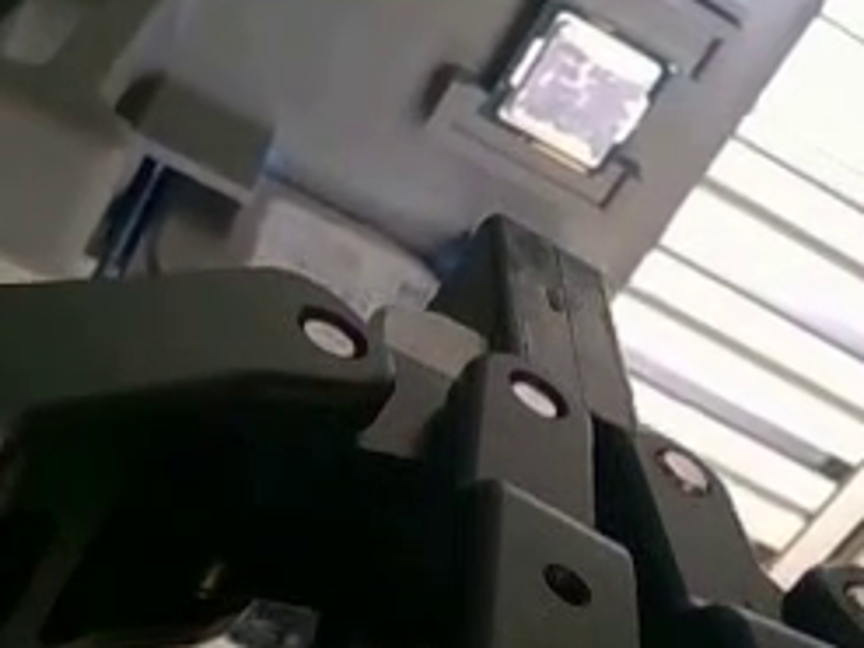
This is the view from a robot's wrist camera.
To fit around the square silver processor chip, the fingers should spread 1.4 inches.
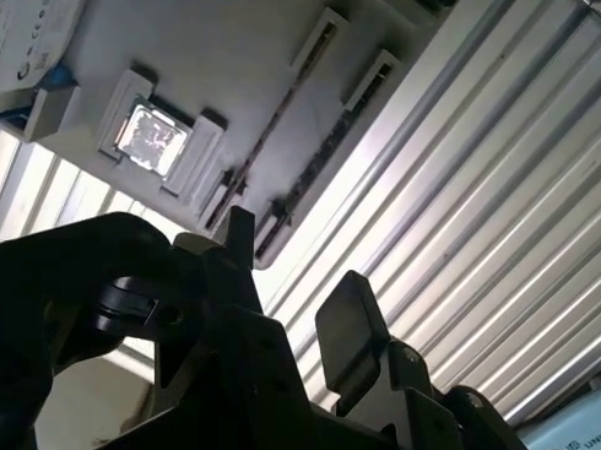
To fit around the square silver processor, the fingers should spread 1.4 inches.
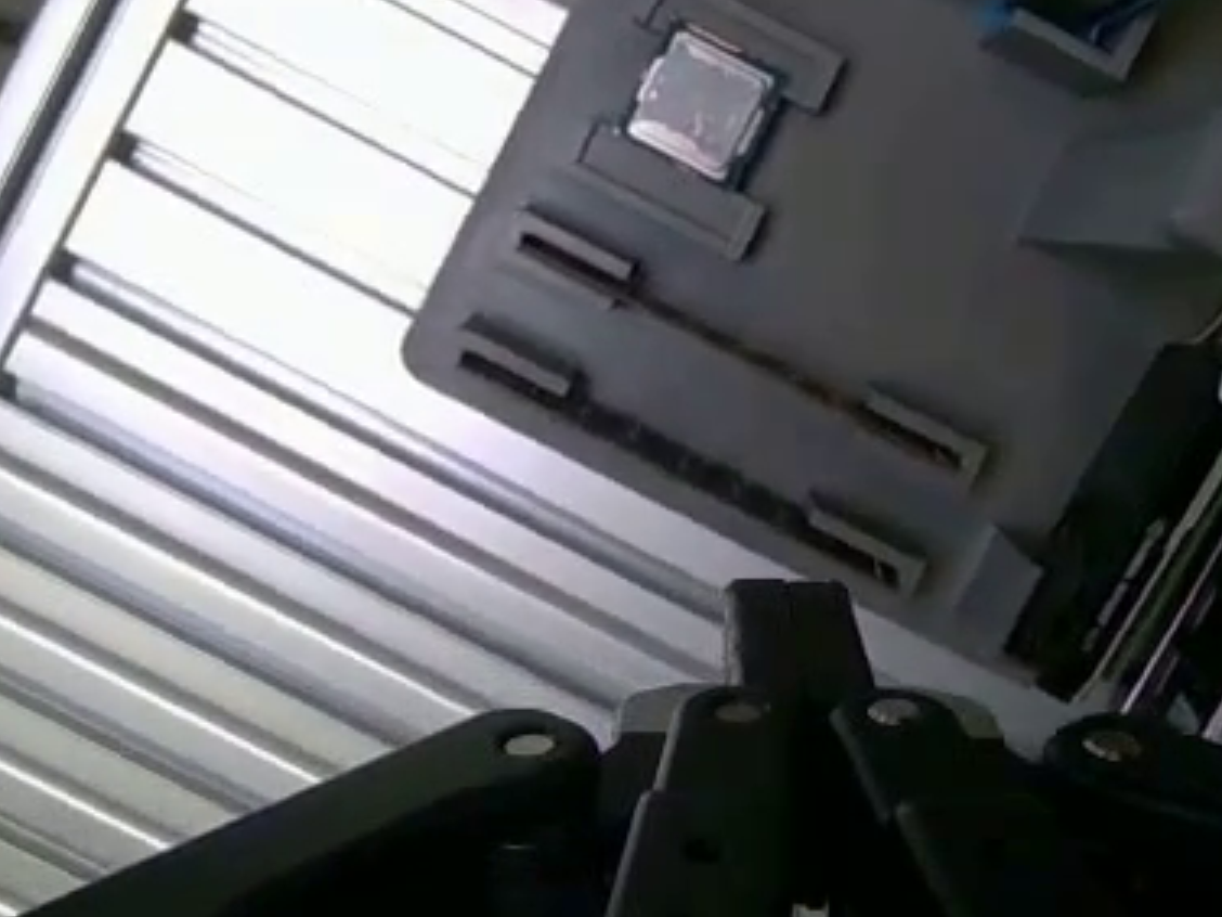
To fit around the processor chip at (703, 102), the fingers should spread 1.4 inches.
